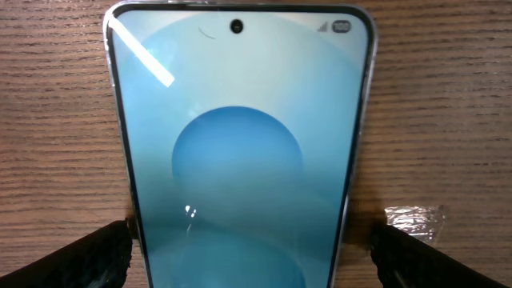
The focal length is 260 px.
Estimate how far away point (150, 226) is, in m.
0.09
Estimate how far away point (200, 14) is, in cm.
6.7
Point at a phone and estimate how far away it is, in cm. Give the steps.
Position in the image: (241, 77)
Opposite edges: (123, 145), (357, 145)
Apparent size = 357 - 123 = 234 px
Actual size ~ 7.1 cm
Distance from the camera = focal length * actual size / apparent size = 260 * 7.1 / 234 = 7.9 cm
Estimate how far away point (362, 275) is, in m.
0.11
